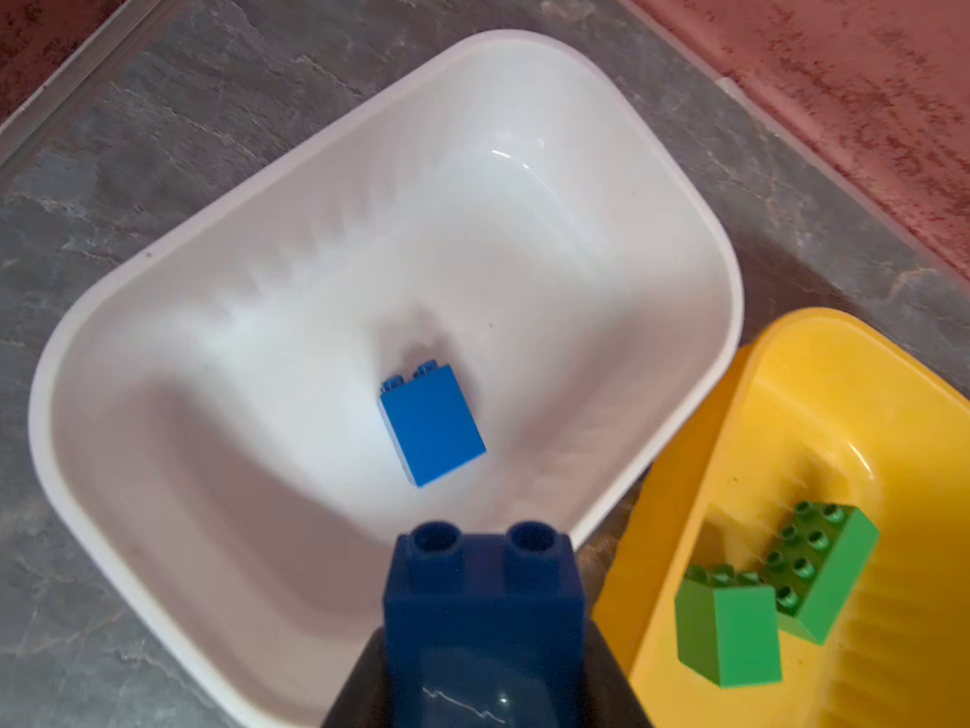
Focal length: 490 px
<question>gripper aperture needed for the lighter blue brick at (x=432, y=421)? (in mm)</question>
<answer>About 33 mm.</answer>
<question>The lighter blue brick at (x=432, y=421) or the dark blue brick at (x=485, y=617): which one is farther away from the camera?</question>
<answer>It's the lighter blue brick.</answer>
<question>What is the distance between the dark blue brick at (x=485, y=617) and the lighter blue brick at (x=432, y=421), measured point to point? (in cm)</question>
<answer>Around 12.8 cm.</answer>
